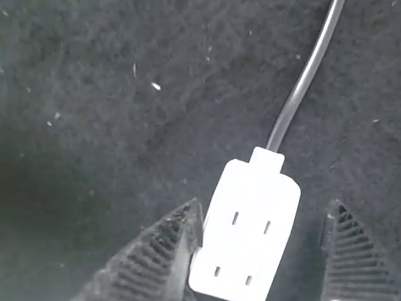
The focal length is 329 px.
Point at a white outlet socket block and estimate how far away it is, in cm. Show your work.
Position in the image: (247, 230)
Edges: (224, 299), (271, 151)
Size in pixels = sqrt((271 - 224)**2 + (299 - 151)**2) = 155 px
Actual size ~ 5.4 cm
Distance from the camera = focal length * actual size / size in pixels = 329 * 5.4 / 155 = 11.5 cm
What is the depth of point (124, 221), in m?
0.135
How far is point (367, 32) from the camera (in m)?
0.120
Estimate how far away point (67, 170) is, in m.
0.132
